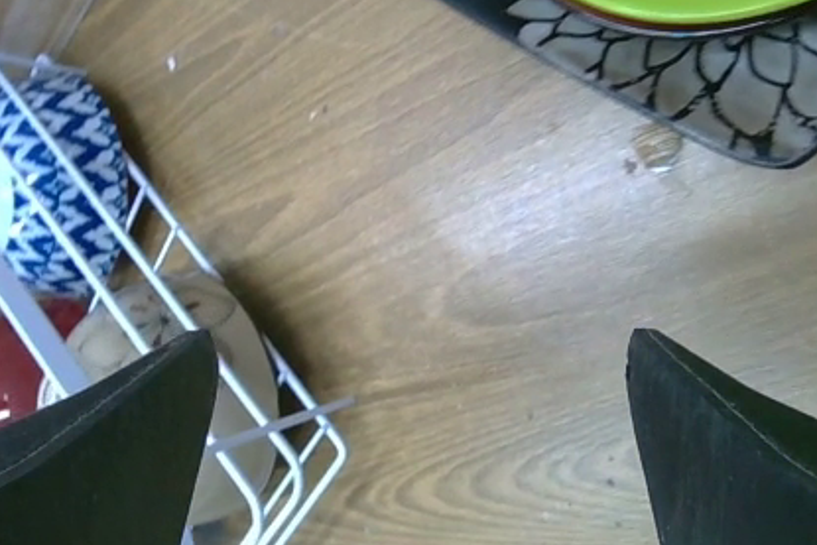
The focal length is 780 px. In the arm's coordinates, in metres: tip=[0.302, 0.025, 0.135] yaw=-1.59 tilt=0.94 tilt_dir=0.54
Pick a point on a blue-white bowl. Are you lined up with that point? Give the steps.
Blue-white bowl: at (71, 109)
Going straight down, the gripper lands at: (651, 269)
Gap right in the picture: about -0.272 m
Gap up in the picture: about 0.061 m
Picture right, in the arm's axes = (cos(yaw), sin(yaw)) = (cos(-1.59), sin(-1.59)) = (-0.019, -1.000)
Picture up, in the arm's axes = (-sin(yaw), cos(yaw)) = (1.000, -0.019)
Move = gap right * picture right + gap up * picture up = -0.272 * (-0.019, -1.000) + 0.061 * (1.000, -0.019) = (0.066, 0.271) m
Goal = tip + move = (0.302, 0.025) + (0.066, 0.271) = (0.368, 0.296) m
Length of the move = sqrt(0.066^2 + 0.271^2) = 0.279 m
Lined up (within 0.02 m)? 0.279 >= 0.02, so no
